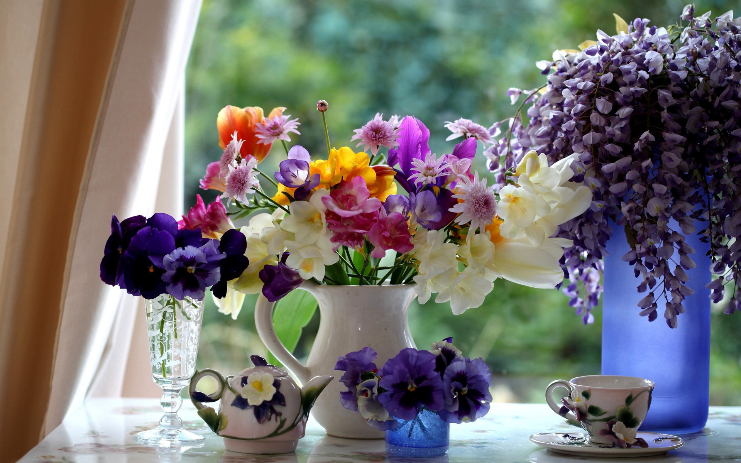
est. distance the white saucer at (605, 450) to the white ceramic pitcher at (344, 338) (mm) ... 247
the bouquet of flowers at (382, 216) / the small white teapot at (258, 407) distance (mm) ... 192
the white ceramic pitcher distance from lens (mm) ... 887
viewer distance to the white saucer (mm) ... 830
